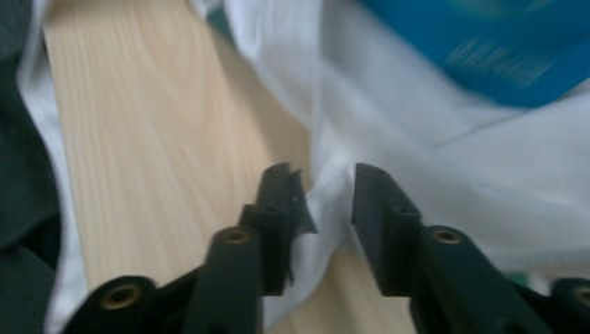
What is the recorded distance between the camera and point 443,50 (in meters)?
0.149

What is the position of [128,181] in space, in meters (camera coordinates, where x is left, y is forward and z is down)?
(0.078, 0.142, 0.007)

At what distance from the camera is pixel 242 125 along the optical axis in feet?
0.493

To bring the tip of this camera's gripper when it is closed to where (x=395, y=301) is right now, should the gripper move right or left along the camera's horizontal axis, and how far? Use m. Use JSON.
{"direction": "right", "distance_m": 0.033}

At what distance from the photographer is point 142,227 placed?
13.5 cm

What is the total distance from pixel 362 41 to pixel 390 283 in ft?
0.419

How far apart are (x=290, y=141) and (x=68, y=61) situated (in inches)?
5.13

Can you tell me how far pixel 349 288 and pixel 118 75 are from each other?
15.7cm

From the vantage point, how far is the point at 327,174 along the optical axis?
0.387 feet

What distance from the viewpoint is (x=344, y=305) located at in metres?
0.125

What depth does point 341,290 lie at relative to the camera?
0.127 meters

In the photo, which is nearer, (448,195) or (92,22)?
(448,195)

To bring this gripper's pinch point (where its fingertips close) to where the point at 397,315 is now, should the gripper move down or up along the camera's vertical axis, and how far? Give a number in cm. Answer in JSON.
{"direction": "down", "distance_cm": 5.5}

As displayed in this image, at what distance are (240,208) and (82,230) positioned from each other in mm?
72

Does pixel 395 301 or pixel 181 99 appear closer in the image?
pixel 395 301

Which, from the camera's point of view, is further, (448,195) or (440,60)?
(440,60)

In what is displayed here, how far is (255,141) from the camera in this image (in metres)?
0.148

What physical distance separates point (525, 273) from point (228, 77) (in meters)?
0.155

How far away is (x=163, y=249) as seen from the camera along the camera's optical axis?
0.132 meters

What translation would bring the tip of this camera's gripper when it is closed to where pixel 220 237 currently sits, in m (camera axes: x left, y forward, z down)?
(0.025, -0.044, 0.009)

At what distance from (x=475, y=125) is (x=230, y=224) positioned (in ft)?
0.409

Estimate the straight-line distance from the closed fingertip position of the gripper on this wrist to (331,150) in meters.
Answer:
0.023

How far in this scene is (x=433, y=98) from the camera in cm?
15.1

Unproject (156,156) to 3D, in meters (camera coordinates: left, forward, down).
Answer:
(0.067, 0.146, -0.005)

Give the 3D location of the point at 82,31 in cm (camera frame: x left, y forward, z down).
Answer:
(12.0, 16.9, -7.7)
